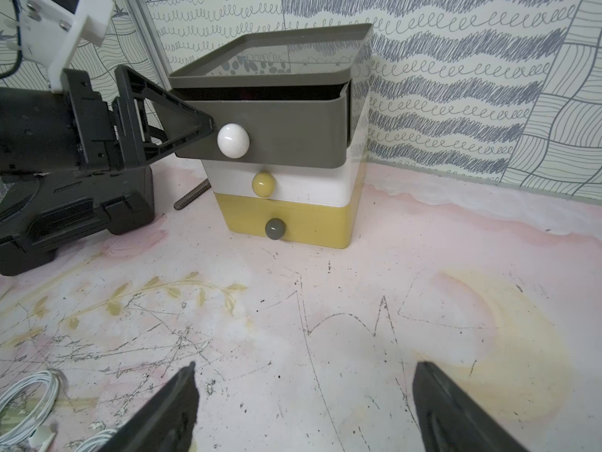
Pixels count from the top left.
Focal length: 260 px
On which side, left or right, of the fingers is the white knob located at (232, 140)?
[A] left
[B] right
A

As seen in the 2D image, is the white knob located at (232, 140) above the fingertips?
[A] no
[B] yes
B

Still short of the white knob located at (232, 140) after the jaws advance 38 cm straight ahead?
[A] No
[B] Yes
A

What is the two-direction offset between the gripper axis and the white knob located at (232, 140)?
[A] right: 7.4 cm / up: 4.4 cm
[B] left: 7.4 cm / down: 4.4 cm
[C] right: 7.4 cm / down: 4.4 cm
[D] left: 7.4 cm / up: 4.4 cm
D

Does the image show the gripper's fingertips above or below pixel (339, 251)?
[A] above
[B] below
B

